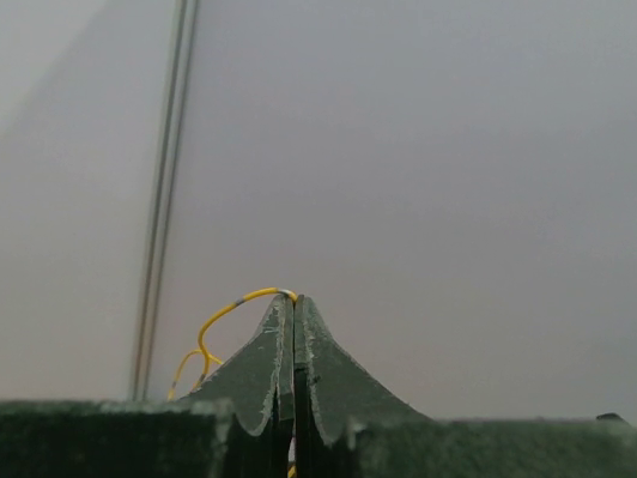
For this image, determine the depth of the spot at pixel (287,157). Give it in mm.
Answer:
around 847 millimetres
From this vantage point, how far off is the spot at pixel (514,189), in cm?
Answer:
around 78.0 centimetres
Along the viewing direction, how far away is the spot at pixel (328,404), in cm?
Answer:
around 7.5 centimetres
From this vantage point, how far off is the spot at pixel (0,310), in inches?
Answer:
around 24.6 inches
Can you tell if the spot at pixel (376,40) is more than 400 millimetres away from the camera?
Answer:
yes
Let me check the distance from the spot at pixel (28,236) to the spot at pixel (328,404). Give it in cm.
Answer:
around 67.5 centimetres
